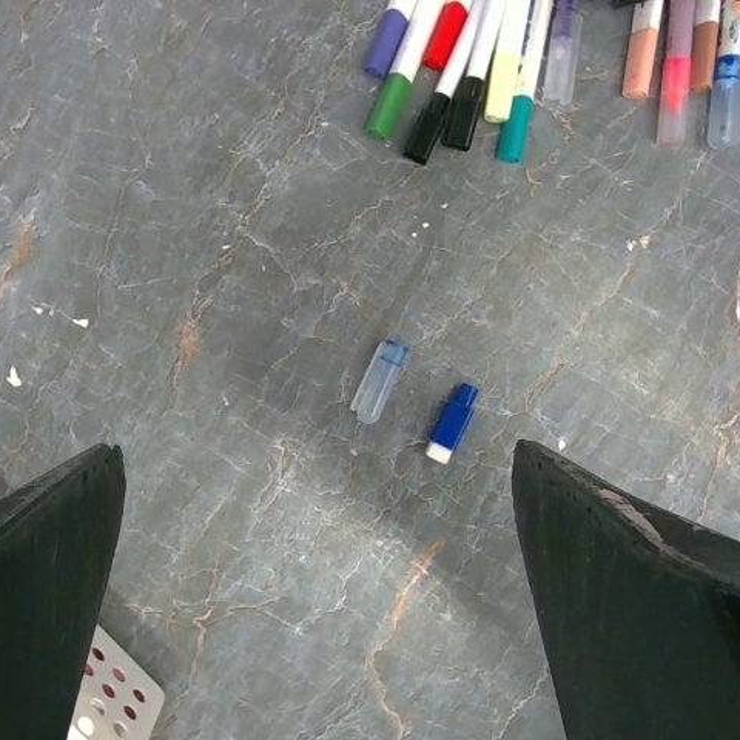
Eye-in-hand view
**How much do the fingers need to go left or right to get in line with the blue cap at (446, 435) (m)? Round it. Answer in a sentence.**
The left/right displacement of the blue cap at (446, 435) relative to the tool tip is 0.06 meters right.

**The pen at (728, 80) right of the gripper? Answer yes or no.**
yes

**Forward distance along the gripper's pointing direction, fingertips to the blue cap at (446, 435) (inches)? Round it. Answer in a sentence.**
Only counting the approach direction, the blue cap at (446, 435) is forward of the fingertip plane by 4 inches.

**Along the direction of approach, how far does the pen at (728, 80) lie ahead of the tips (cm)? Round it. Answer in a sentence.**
To be level with the pen at (728, 80), the gripper must still advance 23 centimeters.

